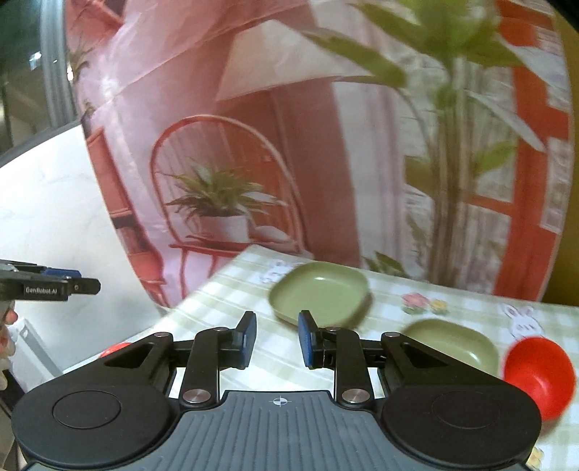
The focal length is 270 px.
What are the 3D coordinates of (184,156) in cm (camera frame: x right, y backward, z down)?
(-21.3, -56.8, -22.2)

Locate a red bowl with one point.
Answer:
[539,373]

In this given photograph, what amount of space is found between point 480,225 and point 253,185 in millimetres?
440

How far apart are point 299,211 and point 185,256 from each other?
439 millimetres

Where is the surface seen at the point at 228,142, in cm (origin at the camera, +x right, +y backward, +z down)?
(-9.5, -49.9, -21.8)

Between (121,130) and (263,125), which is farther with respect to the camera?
(121,130)

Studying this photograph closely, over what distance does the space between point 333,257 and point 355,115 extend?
0.30m

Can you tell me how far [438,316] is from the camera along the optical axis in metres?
0.35

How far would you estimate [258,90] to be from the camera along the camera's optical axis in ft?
1.32

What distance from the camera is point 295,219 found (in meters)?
0.56

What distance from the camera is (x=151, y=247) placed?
0.84m

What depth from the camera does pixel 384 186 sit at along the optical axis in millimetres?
414

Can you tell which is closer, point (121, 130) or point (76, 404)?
point (76, 404)

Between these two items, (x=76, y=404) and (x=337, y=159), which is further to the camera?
(x=337, y=159)

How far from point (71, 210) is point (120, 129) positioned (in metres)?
0.49

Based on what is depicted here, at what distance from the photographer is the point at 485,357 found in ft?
0.80

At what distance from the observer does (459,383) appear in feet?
0.17

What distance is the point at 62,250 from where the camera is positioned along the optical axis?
863mm
